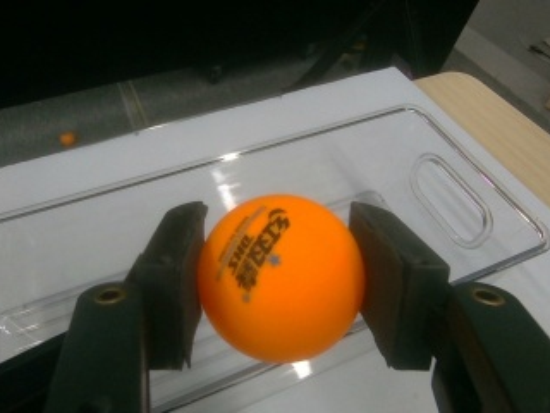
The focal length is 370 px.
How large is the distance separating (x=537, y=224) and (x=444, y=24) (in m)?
1.258

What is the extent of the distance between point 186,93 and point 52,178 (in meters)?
1.125

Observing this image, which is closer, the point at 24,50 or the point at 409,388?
the point at 409,388

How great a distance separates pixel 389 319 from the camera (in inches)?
3.01

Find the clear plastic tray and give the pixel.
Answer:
[471, 207]

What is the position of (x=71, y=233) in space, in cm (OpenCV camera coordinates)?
(-12.7, 1.7, 22.3)

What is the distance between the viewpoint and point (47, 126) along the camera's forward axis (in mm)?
1126

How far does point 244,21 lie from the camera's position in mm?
1190

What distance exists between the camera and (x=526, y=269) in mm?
248

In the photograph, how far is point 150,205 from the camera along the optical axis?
24.0cm

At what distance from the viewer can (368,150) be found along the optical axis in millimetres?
257

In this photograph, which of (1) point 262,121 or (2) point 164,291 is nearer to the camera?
(2) point 164,291

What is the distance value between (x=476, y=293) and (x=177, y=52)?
4.204 ft

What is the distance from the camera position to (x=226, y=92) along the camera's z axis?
4.389 feet

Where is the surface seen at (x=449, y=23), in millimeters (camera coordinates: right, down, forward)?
(538, -569, 1201)

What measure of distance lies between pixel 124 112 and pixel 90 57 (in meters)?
0.205

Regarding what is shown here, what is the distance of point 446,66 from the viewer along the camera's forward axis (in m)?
1.676

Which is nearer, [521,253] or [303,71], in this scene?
[521,253]
